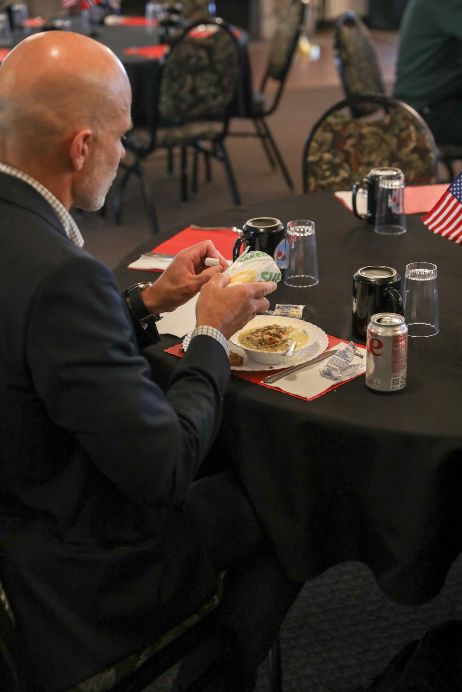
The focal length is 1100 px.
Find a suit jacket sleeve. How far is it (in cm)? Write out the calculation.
Location: (122, 386)
Endpoints: (45, 280), (192, 477)
Size in the image = sqrt((192 - 45)^2 + (477 - 280)^2) = 246 px
Physical size: about 32.5 cm
Depth = focal length * physical size / size in the image = 1100 * 32.5 / 246 = 145.3 cm
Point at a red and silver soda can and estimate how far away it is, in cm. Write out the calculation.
Location: (386, 352)
Endpoints: (385, 391), (387, 312)
Size in the image = sqrt((387 - 385)^2 + (391 - 312)^2) = 79 px
Physical size: about 11.9 cm
Depth = focal length * physical size / size in the image = 1100 * 11.9 / 79 = 165.7 cm
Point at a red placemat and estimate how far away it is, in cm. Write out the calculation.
Location: (264, 373)
Endpoints: (164, 351), (359, 375)
Size in the image = sqrt((359 - 164)^2 + (375 - 351)^2) = 196 px
Physical size: about 31.5 cm
Depth = focal length * physical size / size in the image = 1100 * 31.5 / 196 = 176.8 cm
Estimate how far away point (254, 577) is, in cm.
179.8
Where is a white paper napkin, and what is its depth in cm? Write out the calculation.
Location: (312, 378)
Endpoints: (271, 386), (365, 359)
Size in the image = sqrt((365 - 271)^2 + (386 - 359)^2) = 98 px
Physical size: about 15.2 cm
Depth = focal length * physical size / size in the image = 1100 * 15.2 / 98 = 170.6 cm
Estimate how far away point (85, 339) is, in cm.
142.4
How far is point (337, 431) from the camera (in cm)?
163.0
